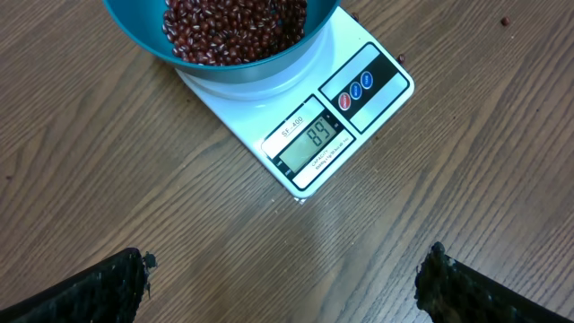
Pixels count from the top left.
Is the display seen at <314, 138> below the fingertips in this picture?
Nope.
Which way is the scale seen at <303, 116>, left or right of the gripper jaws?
Right.
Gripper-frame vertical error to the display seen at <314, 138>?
2.1 cm down.
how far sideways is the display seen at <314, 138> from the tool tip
2.3 cm to the right.
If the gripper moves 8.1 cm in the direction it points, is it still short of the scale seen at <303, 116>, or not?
Yep.
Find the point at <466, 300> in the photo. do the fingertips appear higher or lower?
Higher.
